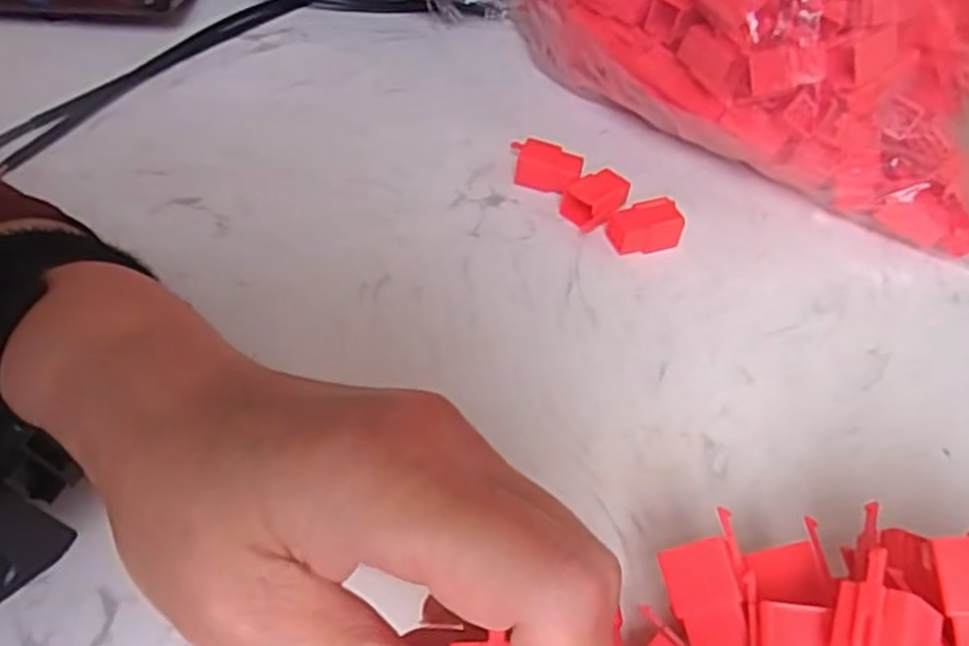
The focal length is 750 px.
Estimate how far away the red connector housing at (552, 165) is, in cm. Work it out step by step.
Edges: (514, 164), (584, 164)
Real span: about 3.4 cm
Span in the image = 584 - 514 = 70 px
Distance from the camera = focal length * real span / span in the image = 750 * 3.4 / 70 = 36.4 cm
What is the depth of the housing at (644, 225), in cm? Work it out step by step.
Edges: (606, 236), (684, 218)
Real span: about 3.7 cm
Span in the image = sqrt((684 - 606)^2 + (236 - 218)^2) = 80 px
Distance from the camera = focal length * real span / span in the image = 750 * 3.7 / 80 = 34.7 cm
